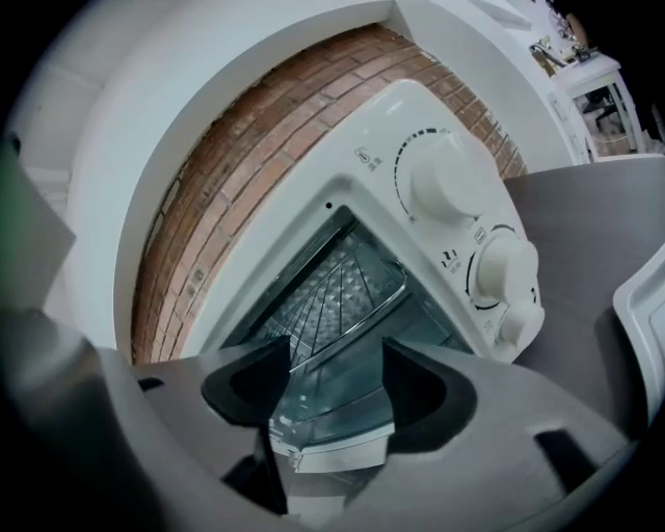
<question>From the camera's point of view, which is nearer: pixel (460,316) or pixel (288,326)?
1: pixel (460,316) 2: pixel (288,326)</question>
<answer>1</answer>
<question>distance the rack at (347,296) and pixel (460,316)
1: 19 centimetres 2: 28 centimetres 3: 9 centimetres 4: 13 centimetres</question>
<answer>2</answer>
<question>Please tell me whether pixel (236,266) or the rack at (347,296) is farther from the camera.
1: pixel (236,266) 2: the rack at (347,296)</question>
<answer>2</answer>
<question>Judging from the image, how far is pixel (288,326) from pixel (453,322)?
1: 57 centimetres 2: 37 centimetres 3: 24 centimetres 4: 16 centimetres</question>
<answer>2</answer>
